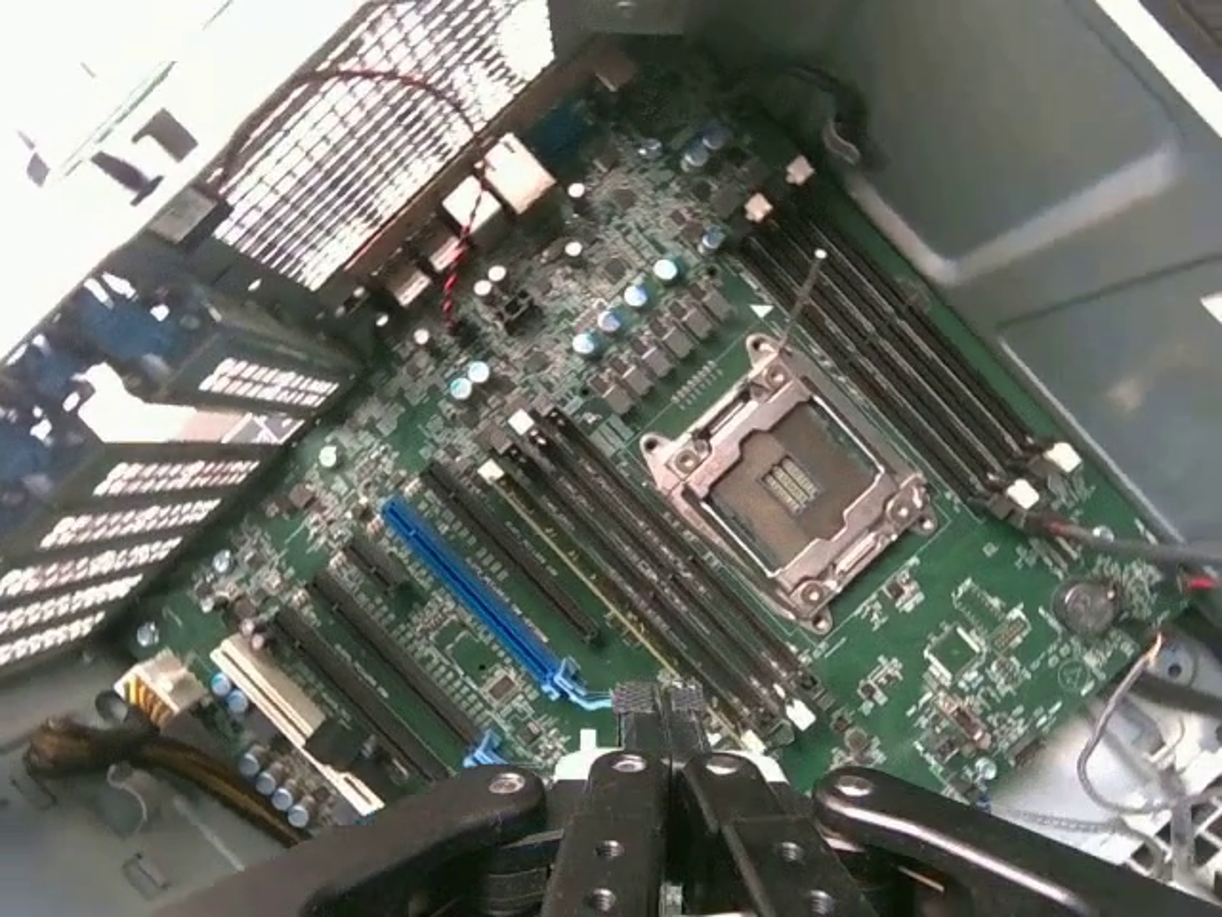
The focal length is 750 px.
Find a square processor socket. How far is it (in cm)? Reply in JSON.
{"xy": [783, 476], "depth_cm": 28.9}
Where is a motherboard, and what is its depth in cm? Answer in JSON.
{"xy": [694, 444], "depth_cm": 28.5}
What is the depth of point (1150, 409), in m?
0.242
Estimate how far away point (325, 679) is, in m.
0.284
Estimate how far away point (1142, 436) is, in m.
0.255
